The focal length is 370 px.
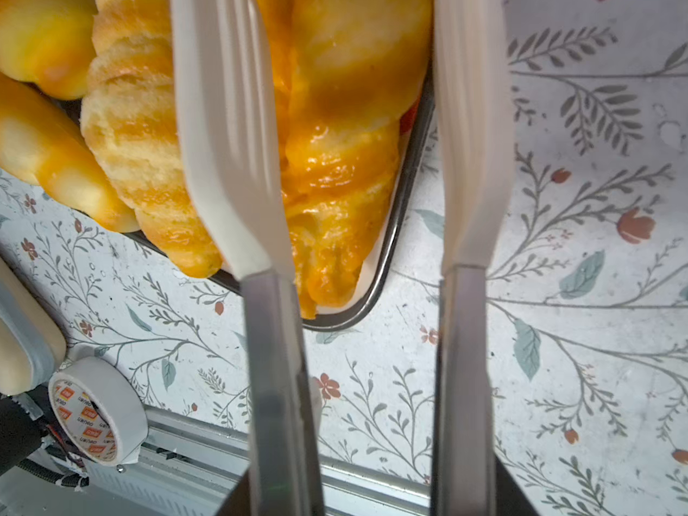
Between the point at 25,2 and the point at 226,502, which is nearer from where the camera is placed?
the point at 226,502

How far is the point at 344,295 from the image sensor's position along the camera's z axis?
15.5cm

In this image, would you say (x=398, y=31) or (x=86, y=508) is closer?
(x=398, y=31)

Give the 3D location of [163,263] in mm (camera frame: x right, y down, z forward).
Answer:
(-121, 3, 261)

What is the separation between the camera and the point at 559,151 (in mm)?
130

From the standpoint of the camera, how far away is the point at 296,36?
0.404 feet

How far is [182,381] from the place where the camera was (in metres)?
0.30

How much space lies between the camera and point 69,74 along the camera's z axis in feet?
0.61

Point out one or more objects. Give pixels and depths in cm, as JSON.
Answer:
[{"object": "tray", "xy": [372, 289], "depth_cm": 16.9}, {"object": "croissant", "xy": [143, 152], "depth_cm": 16.1}, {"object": "desk", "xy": [651, 209], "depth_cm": 12.3}]

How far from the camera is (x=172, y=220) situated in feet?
0.59

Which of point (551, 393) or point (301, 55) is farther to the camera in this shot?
point (551, 393)

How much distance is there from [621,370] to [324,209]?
0.463 feet

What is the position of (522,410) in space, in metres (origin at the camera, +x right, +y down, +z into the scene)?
(0.089, 0.071, 0.176)

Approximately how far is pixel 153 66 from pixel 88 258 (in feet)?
0.66

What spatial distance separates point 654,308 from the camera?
134 mm

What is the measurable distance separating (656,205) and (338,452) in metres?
0.22

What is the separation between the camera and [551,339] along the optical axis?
15.7cm

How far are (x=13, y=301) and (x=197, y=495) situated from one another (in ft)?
0.73
